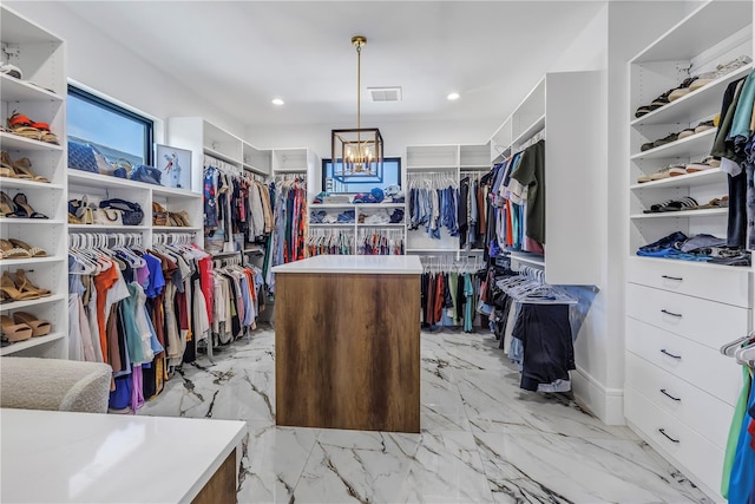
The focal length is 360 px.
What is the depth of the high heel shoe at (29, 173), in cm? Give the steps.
Opposite edges: (21, 157), (46, 182)
Real size across the line of sight ≈ 18.9 cm
Size in pixels = √((46 − 21)² + (182 − 157)²) = 35 px
Distance from the camera = focal length × real size / size in pixels = 360 × 18.9 / 35 = 194.4 cm
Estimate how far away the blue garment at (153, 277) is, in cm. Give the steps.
Opposite edges: (148, 252), (153, 298)
Real size across the line of sight ≈ 33.9 cm
Size in pixels = √((153 − 148)² + (298 − 252)²) = 46 px
Distance from the camera = focal length × real size / size in pixels = 360 × 33.9 / 46 = 265.3 cm
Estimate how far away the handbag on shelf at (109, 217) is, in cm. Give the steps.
Opposite edges: (93, 215), (122, 218)
Real size across the line of sight ≈ 20.9 cm
Size in pixels = √((122 − 93)² + (218 − 215)²) = 29 px
Distance from the camera = focal length × real size / size in pixels = 360 × 20.9 / 29 = 259.4 cm
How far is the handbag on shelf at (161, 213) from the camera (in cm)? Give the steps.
Opposite edges: (156, 201), (156, 225)
Real size across the line of sight ≈ 21.1 cm
Size in pixels = 225 − 201 = 24 px
Distance from the camera = focal length × real size / size in pixels = 360 × 21.1 / 24 = 316.5 cm
